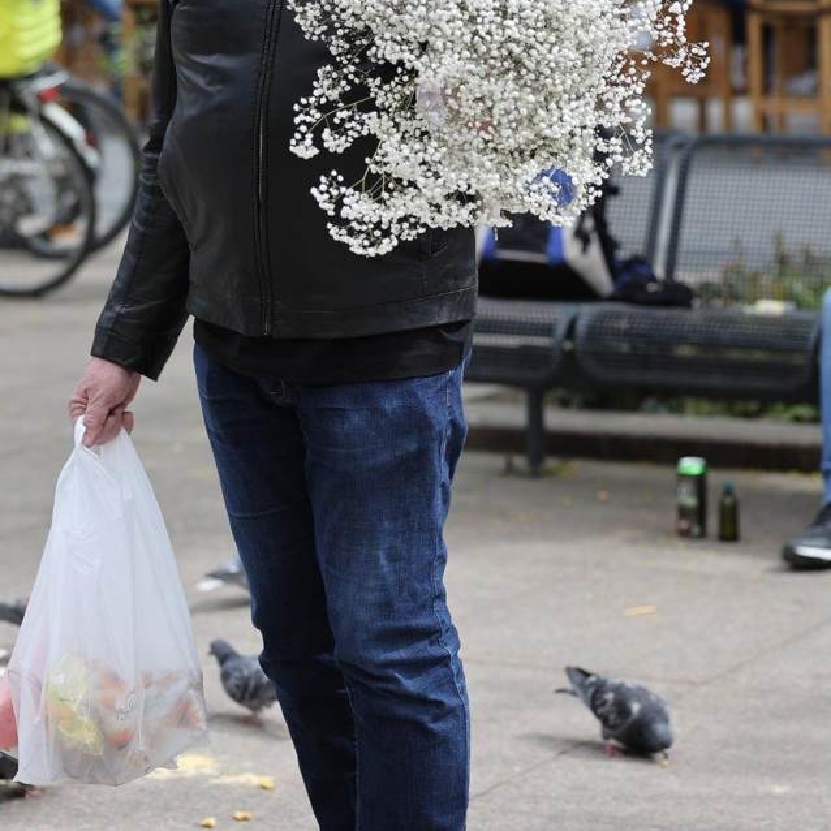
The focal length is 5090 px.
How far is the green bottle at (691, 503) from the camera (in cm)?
1312.5
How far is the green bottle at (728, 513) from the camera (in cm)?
1307.8
